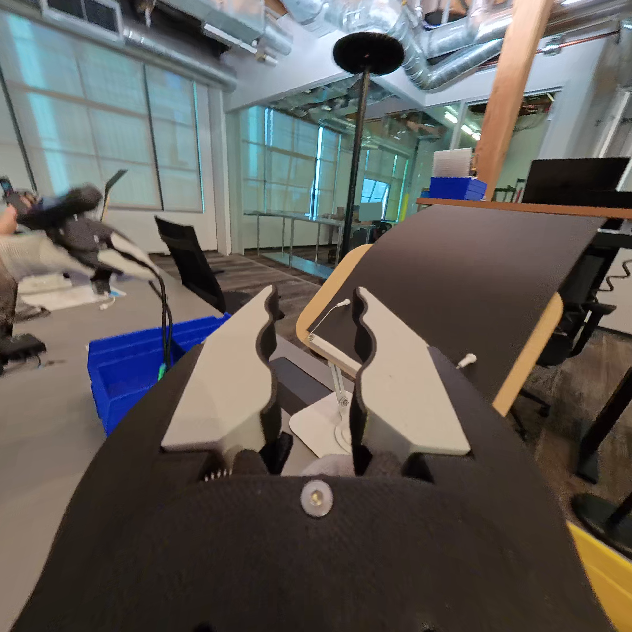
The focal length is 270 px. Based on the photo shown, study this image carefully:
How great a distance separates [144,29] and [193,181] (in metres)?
1.93

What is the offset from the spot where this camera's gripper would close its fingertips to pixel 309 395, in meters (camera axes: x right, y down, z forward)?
(-0.014, 0.188, 0.422)

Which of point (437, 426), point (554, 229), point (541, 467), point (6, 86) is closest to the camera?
point (437, 426)

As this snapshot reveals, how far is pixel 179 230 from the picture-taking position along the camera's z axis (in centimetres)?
121.7

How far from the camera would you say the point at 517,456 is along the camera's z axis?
0.199 ft

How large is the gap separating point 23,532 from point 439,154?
70.20 inches

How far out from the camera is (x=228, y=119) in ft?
15.12

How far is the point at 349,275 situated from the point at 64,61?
534.6 cm

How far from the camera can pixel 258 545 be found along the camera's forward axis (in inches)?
1.72

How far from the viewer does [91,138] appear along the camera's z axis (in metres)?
3.77

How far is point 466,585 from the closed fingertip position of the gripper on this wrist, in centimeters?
12.7

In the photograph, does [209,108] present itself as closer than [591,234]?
No

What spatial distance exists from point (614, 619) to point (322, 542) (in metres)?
0.43

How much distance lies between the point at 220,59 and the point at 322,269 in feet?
11.82

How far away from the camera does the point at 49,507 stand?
1.098 ft

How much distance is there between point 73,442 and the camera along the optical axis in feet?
1.39

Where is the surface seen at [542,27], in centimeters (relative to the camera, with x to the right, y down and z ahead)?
(153.8, -196.0, 179.9)

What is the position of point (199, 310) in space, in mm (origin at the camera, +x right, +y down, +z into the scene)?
(-472, -22, 1072)

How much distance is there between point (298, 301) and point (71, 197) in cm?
286.5

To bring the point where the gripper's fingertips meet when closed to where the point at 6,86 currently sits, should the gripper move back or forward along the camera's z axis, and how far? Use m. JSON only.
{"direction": "forward", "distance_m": 2.975}

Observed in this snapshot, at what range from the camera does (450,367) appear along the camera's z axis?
3.34 inches

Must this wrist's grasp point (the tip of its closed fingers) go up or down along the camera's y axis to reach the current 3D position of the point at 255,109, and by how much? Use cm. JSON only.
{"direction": "up", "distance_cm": 375.4}

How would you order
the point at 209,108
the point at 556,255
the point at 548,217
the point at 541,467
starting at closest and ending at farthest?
the point at 556,255, the point at 548,217, the point at 541,467, the point at 209,108

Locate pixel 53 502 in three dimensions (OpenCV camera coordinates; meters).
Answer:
(-0.336, 0.239, 0.340)

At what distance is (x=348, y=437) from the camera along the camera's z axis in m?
0.47

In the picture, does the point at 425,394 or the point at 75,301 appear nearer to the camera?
the point at 425,394

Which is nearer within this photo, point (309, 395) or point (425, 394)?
point (425, 394)
